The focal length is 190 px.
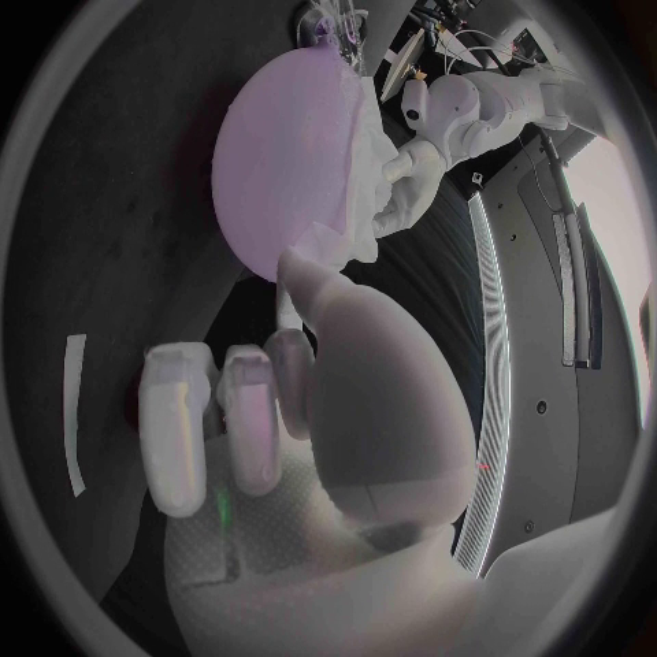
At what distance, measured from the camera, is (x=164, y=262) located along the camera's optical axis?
13.3 centimetres

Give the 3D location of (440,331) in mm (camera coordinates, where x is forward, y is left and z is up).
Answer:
(917, -653, -19)

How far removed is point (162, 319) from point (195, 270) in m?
0.062

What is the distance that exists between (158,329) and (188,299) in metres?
0.053

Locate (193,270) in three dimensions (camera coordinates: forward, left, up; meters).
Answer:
(0.187, 0.158, 0.056)

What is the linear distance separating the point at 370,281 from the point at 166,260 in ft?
2.585

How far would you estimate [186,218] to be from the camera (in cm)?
13.6

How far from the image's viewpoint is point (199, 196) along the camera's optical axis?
0.136 meters

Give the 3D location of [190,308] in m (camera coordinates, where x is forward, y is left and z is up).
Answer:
(0.219, 0.187, 0.022)

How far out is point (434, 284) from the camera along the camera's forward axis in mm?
999

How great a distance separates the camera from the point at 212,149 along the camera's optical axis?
0.119 meters

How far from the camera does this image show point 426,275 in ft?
3.230

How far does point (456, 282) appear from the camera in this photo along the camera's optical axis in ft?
3.672

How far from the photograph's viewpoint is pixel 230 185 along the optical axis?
4.16 inches

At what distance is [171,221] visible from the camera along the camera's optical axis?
11.9 cm
